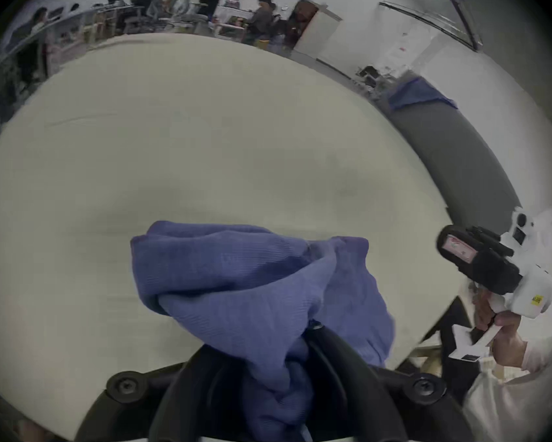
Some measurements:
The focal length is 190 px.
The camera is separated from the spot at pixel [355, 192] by 35.8 centimeters.
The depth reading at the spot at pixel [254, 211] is 23.0 centimeters.
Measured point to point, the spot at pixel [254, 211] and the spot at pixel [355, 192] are 23.4 centimeters apart.
